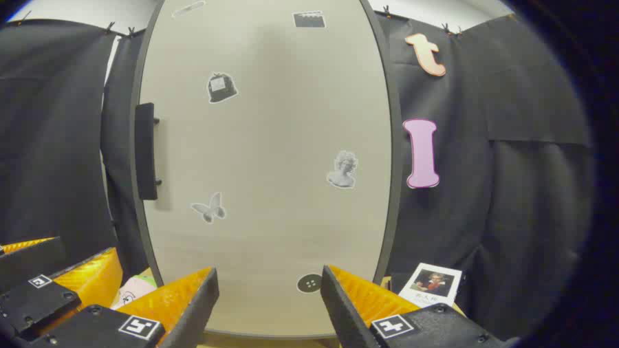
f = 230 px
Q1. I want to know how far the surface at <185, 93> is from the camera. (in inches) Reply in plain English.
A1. The distance from the camera to the surface at <185, 93> is 9.5 inches.

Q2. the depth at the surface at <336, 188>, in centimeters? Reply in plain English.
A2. The surface at <336, 188> is at a depth of 27.0 centimeters.

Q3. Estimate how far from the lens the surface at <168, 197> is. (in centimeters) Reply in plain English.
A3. The surface at <168, 197> is at a depth of 25.1 centimeters.

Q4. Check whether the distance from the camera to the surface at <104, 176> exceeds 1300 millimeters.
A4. No.

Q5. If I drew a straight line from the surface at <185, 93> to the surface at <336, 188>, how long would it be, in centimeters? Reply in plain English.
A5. Taking depth into account, the surface at <185, 93> and the surface at <336, 188> are 24.2 centimeters apart.

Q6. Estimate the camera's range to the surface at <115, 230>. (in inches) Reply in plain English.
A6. The surface at <115, 230> appears at a camera distance of 27.0 inches.

